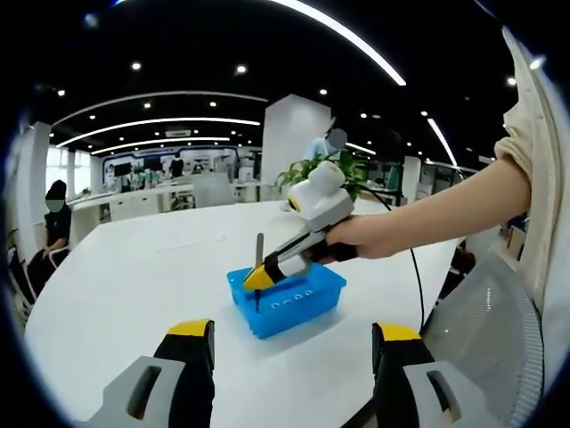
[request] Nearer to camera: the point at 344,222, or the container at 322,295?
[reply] the point at 344,222
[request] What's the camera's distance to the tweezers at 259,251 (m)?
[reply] 0.260 meters
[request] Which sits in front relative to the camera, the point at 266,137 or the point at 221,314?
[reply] the point at 221,314
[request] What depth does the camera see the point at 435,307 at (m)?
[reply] 0.288 meters
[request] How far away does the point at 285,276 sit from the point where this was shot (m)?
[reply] 0.240 meters
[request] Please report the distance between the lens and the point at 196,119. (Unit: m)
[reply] 3.774 meters
